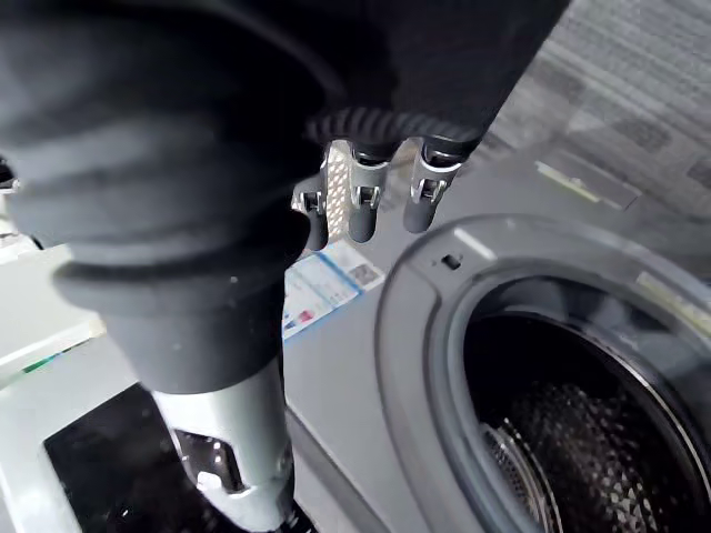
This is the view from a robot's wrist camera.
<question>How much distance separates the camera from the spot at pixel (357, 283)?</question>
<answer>29.5 cm.</answer>
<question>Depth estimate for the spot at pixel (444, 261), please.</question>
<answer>33.9 cm.</answer>
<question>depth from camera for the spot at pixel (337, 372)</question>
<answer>23.8 cm.</answer>
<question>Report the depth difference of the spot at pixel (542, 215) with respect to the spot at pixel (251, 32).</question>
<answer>37.4 cm.</answer>
